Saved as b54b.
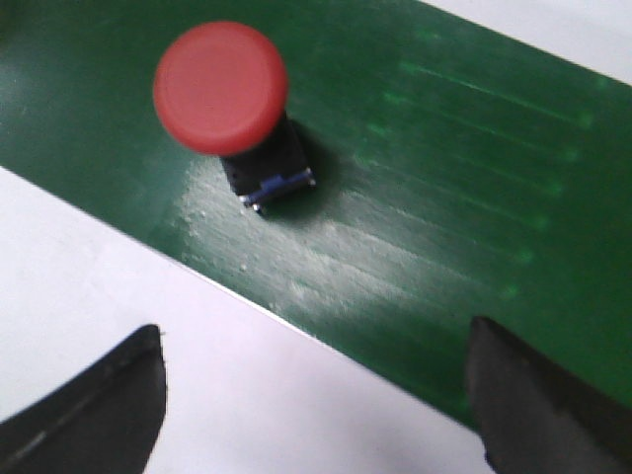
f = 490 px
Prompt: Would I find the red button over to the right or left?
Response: left

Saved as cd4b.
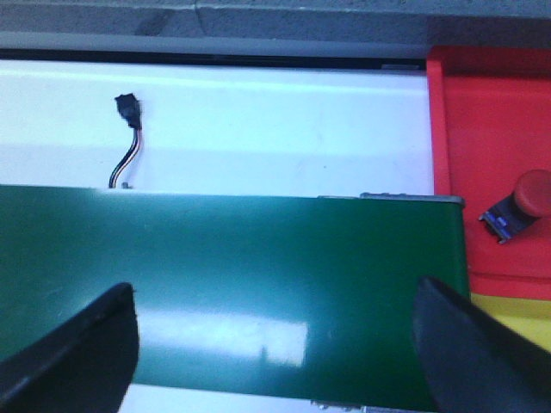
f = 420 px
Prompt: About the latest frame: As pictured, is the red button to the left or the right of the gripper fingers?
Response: right

